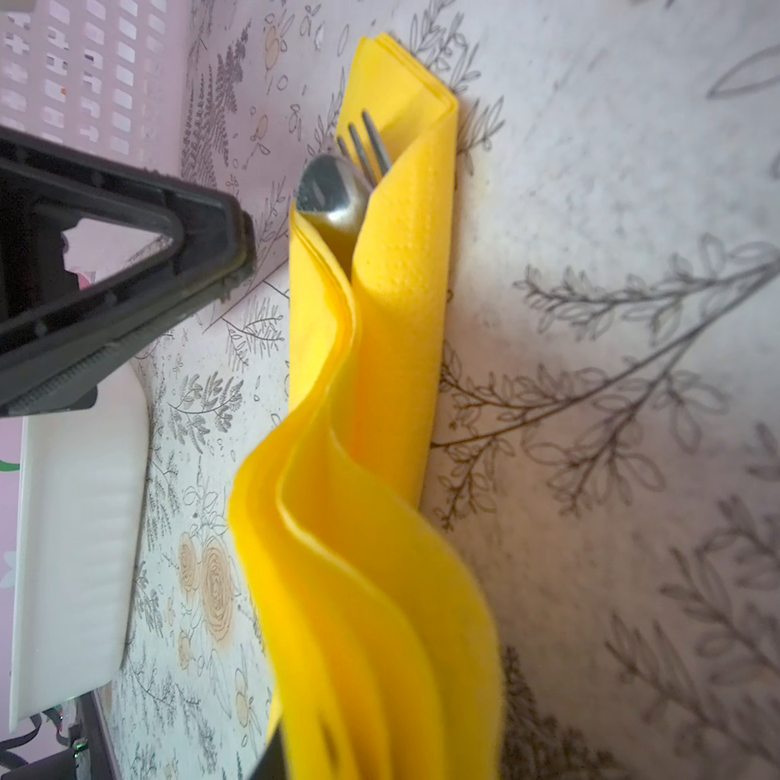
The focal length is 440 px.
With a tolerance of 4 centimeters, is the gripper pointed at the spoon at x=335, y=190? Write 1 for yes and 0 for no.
0
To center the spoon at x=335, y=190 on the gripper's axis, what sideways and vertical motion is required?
0.5 centimeters left, 7.9 centimeters up
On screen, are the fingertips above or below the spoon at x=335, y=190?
below
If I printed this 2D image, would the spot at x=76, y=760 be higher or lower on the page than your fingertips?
lower
